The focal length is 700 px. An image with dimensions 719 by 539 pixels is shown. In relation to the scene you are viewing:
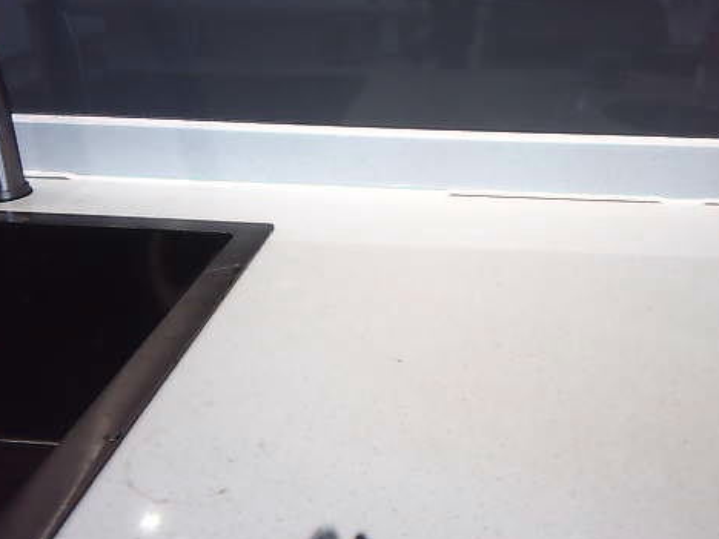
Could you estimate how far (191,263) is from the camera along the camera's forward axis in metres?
0.50

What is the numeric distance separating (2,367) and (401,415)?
21.7 centimetres

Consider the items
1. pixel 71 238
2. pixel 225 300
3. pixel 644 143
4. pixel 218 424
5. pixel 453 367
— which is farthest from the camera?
pixel 644 143

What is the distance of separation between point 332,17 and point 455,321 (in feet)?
1.13

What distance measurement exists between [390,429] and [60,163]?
0.52 meters

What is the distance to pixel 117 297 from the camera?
0.46 m

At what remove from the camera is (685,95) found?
609 mm

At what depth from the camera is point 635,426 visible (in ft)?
1.05

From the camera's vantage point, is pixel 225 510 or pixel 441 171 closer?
pixel 225 510

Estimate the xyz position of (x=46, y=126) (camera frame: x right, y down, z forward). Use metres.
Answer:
(-0.295, -0.135, 0.690)

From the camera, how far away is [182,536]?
0.26 metres

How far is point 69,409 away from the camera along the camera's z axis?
1.134ft

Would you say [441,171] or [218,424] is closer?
[218,424]

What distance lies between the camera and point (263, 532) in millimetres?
265

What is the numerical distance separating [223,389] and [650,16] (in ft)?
1.58

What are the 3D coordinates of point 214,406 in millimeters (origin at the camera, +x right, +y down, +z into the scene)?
(-69, 66, 341)

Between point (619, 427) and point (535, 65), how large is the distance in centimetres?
39.7

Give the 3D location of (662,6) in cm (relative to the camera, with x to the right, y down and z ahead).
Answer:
(25.8, -22.4, 58.3)

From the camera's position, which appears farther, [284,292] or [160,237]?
[160,237]

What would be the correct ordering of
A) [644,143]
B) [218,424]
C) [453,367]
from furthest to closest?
[644,143] → [453,367] → [218,424]

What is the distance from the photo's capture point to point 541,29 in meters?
0.61

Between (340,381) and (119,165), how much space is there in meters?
0.43

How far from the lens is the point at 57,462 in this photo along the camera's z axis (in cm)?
30.2
